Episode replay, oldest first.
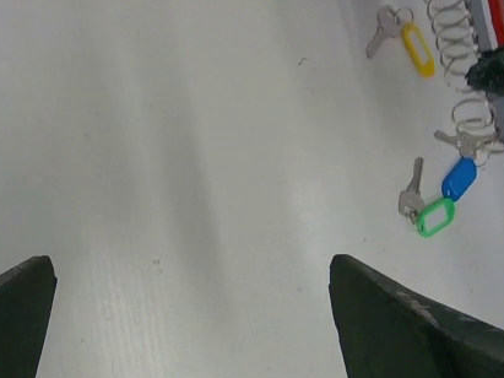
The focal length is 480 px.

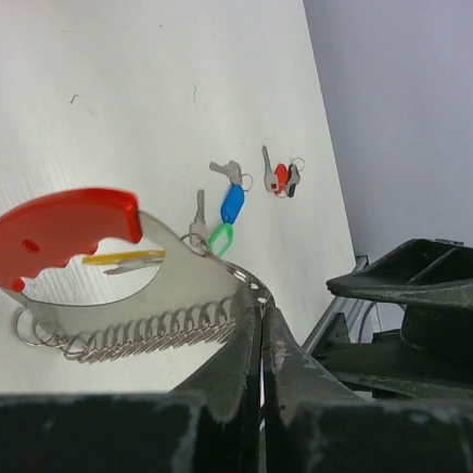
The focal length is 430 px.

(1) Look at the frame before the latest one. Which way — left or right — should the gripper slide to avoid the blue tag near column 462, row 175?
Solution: Left
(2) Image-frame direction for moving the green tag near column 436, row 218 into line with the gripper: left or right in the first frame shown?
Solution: Left
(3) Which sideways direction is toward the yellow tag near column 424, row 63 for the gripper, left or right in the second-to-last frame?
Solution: Right
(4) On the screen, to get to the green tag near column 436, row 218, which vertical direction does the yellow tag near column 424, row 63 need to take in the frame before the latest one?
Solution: Down
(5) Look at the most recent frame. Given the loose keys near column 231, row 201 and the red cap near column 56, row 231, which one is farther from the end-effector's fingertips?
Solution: The loose keys
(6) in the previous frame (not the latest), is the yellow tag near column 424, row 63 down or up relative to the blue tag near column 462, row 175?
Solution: Up
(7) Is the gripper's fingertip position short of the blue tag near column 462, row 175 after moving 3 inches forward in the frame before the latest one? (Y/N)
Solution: Y
